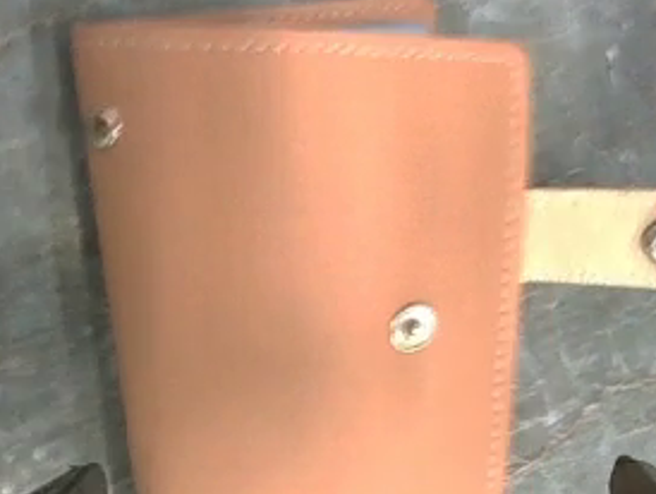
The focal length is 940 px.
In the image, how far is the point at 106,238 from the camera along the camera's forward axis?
16.2 centimetres

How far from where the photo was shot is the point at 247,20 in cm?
17.2

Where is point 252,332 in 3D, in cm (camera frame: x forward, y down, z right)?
(16.4, 1.5, -1.3)

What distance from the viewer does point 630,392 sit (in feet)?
0.79

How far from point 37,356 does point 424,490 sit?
0.08m

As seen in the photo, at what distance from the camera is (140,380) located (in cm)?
16.3

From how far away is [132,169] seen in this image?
0.16m

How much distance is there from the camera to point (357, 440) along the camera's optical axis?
17.6 centimetres

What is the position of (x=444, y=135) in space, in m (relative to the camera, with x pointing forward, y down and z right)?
(0.173, -0.020, 0.021)

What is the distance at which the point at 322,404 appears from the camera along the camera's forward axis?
17.1cm

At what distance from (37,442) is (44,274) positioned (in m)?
0.03

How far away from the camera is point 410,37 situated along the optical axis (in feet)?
0.56

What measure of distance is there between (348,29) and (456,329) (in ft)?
0.19

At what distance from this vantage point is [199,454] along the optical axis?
16.5cm

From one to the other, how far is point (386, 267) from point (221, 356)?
34 millimetres

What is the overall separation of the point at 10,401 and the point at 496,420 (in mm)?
94

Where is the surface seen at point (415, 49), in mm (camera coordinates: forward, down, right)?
(168, -34, 15)

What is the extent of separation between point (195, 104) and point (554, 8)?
98 millimetres
